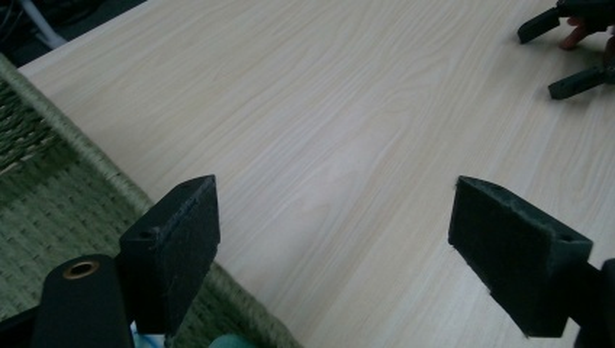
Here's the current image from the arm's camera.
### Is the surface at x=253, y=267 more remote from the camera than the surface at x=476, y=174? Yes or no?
no

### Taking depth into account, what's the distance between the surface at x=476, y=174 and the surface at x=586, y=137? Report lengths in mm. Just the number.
133

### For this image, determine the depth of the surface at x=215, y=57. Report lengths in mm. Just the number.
358

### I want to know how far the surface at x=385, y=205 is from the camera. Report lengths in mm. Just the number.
266

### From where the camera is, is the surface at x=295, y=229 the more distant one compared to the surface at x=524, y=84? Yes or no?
no

